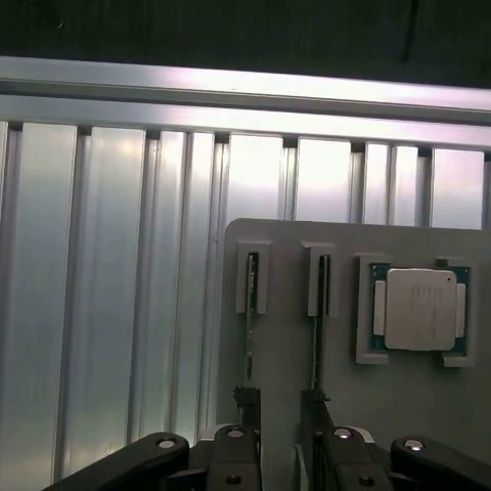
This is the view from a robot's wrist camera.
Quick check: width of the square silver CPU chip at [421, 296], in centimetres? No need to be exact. 4 centimetres
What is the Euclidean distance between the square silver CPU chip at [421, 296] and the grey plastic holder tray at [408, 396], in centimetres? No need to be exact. 6 centimetres
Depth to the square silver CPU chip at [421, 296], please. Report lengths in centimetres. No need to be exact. 21 centimetres
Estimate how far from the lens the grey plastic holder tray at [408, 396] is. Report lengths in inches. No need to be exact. 9 inches
